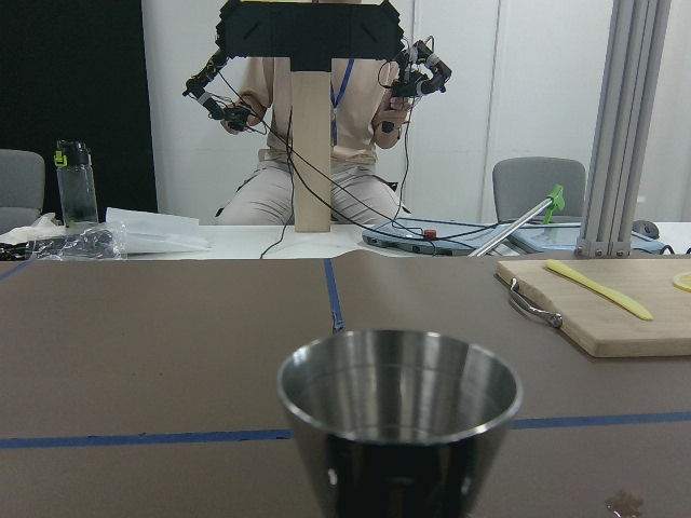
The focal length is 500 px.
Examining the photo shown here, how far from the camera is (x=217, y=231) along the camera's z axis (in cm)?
130.9

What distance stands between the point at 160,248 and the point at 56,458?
0.83m

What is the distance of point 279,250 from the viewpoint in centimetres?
112.8

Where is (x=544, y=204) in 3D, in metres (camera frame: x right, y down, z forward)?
(0.508, -0.147, 1.285)

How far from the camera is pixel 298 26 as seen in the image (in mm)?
1162

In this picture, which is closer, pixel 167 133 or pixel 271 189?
pixel 271 189

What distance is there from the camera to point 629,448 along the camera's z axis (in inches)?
12.20

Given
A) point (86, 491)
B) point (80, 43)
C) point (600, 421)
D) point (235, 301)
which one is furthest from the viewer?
point (80, 43)

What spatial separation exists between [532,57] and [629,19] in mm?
2103

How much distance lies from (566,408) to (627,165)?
0.46 metres

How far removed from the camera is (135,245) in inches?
41.41

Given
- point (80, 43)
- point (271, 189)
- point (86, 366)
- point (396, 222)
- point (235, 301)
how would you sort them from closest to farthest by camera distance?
point (86, 366), point (235, 301), point (396, 222), point (271, 189), point (80, 43)

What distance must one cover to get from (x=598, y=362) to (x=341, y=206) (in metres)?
1.26

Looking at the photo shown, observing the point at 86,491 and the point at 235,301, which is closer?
the point at 86,491

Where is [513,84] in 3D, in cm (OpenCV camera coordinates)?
(84.6, -89.7, 254.0)

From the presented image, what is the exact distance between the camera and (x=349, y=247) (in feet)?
3.83

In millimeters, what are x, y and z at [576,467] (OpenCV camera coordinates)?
(134, 121, 293)

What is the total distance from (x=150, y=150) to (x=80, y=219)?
1338 mm

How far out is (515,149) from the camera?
2.64m

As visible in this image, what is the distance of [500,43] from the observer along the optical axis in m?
2.48

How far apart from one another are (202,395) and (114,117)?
88.39 inches

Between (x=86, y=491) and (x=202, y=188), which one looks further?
(x=202, y=188)

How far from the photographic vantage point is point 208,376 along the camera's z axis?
0.39 meters
